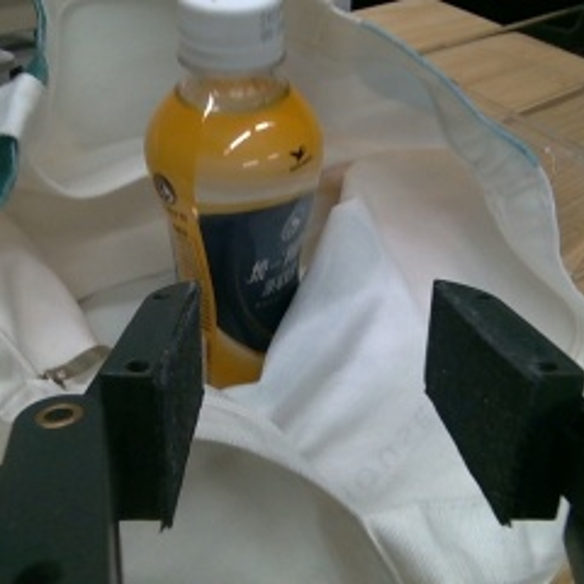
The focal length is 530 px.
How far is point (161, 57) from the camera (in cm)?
24.4
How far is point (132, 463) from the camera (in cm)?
7.2
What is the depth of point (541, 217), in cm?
21.2
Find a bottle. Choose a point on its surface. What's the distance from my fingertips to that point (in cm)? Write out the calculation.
Where the fingertips would meet: pixel (306, 327), depth ≈ 11.4 cm
Bottle: pixel (232, 135), depth ≈ 15.7 cm
Ahead = object depth − fingertip depth = 15.7 − 11.4 = 4.3 cm
Right of the fingertips ≈ -1.8 cm
Down from the fingertips ≈ -5.4 cm
Distance = √(ahead² + right² + down²) = √(4.3² + (-1.8)² + (-5.4)²) = 7.1 cm
